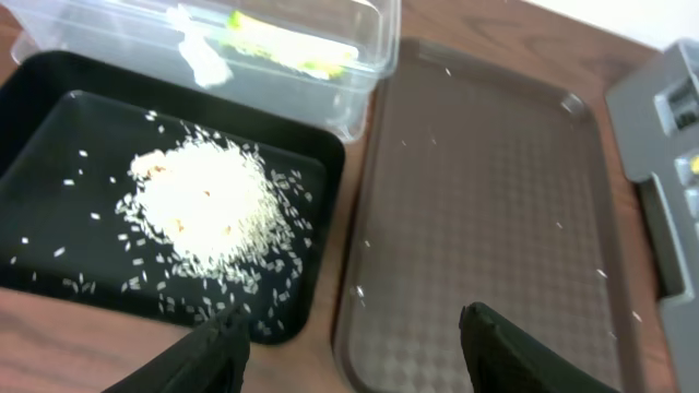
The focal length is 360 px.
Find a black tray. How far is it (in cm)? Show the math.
Location: (76, 103)
Edges: (130, 312), (180, 87)
Span in pixels = √((180 − 130)² + (312 − 87)²) = 230 px
True span ≈ 19.1 cm
Depth = focal length × true span ÷ span in pixels = 360 × 19.1 ÷ 230 = 29.9 cm
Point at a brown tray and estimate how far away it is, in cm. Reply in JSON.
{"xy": [484, 224], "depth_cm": 37.4}
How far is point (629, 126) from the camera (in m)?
0.47
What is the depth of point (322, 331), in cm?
29.6
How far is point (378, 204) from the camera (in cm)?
35.3
